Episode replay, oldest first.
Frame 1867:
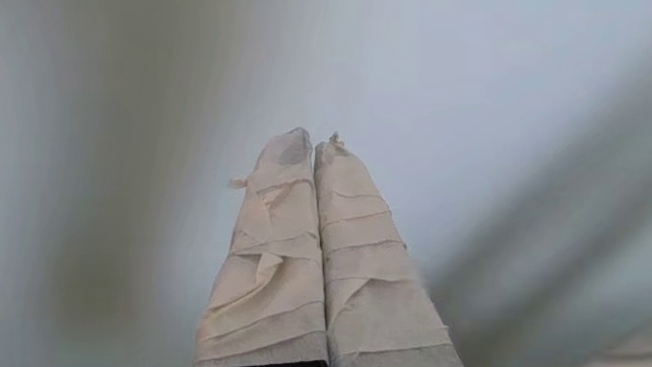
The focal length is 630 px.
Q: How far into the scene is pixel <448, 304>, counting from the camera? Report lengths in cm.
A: 67.8 cm
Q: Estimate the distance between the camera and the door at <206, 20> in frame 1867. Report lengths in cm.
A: 32.4 cm
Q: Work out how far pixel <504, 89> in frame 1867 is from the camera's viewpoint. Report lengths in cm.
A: 41.1 cm
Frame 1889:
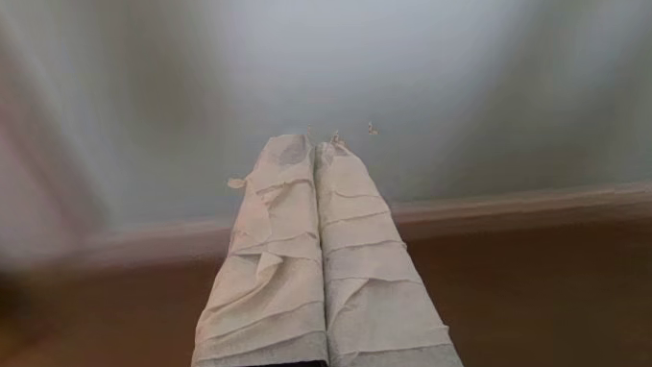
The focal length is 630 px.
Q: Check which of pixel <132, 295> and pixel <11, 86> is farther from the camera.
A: pixel <132, 295>
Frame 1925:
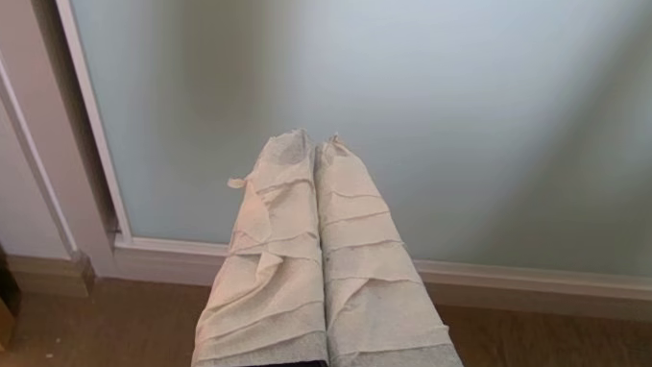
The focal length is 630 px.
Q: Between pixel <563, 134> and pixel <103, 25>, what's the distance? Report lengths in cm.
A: 44.6 cm
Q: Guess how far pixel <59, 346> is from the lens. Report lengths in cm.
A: 76.7 cm
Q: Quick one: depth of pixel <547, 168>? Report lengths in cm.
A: 67.9 cm
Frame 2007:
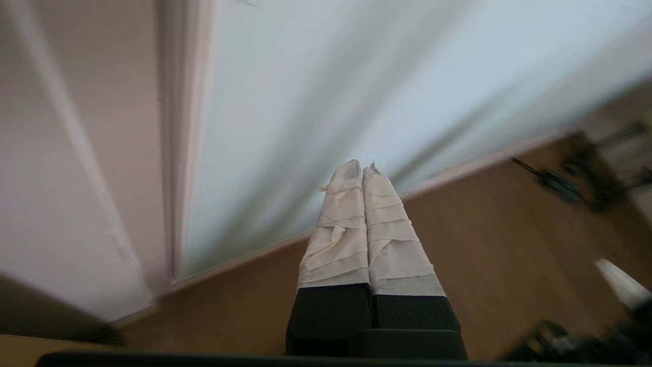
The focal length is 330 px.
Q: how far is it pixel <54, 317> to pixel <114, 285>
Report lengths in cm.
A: 7.5 cm
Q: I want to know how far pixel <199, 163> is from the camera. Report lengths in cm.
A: 28.5 cm
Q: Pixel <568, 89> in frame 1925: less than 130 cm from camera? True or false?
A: true
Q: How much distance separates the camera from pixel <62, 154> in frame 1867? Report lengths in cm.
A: 38.6 cm
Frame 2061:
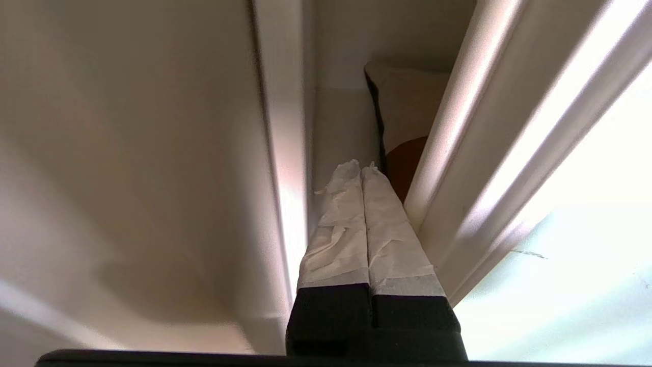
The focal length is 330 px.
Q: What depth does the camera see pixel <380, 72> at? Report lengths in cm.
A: 64.4 cm
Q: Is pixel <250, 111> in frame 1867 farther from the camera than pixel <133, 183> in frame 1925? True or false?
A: false
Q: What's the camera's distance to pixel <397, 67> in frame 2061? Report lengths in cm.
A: 64.6 cm
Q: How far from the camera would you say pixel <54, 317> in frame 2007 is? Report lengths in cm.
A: 38.6 cm
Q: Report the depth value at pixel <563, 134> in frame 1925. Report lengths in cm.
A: 63.8 cm
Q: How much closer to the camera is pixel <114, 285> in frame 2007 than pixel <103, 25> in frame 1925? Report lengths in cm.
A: 12.0 cm
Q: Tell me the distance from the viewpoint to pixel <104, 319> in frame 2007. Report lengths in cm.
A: 50.6 cm
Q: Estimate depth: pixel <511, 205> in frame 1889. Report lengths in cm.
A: 88.5 cm
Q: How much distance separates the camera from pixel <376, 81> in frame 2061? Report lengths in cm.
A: 63.3 cm
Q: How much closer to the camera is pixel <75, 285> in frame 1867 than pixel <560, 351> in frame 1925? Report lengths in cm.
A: 33.6 cm
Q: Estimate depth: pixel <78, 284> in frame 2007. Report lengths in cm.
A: 33.8 cm
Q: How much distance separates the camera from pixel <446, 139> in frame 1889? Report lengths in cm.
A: 72.9 cm
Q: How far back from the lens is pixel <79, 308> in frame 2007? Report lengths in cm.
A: 40.1 cm
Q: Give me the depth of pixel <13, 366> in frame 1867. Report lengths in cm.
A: 64.8 cm
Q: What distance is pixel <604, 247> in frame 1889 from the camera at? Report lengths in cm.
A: 94.6 cm
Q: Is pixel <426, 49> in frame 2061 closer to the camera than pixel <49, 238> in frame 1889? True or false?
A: true
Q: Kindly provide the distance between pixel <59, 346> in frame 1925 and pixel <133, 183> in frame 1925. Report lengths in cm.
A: 25.2 cm
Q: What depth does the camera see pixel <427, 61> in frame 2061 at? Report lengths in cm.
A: 65.7 cm
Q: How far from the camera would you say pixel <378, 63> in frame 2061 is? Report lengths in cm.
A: 65.4 cm
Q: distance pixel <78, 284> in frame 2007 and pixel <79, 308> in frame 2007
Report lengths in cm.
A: 9.2 cm
